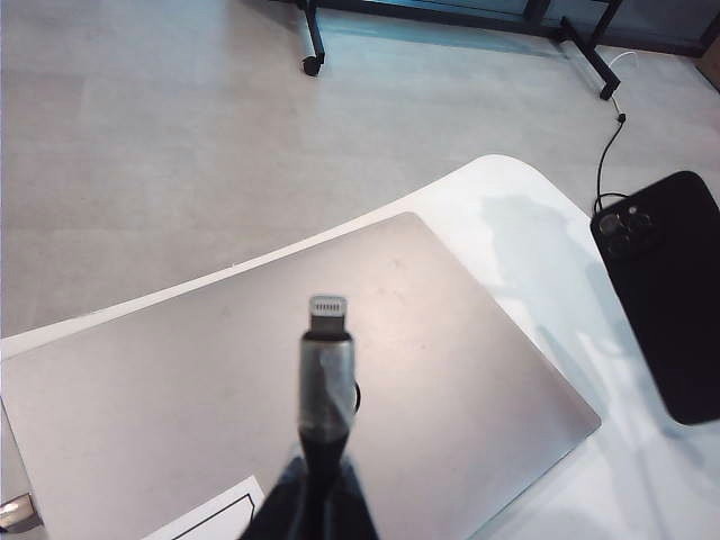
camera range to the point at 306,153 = 1.55 m.
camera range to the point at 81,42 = 1.66 m.
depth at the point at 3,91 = 1.44 m.
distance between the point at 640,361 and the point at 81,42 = 1.87 m.
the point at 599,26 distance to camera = 2.29 m.
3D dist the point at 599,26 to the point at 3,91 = 2.30 m.
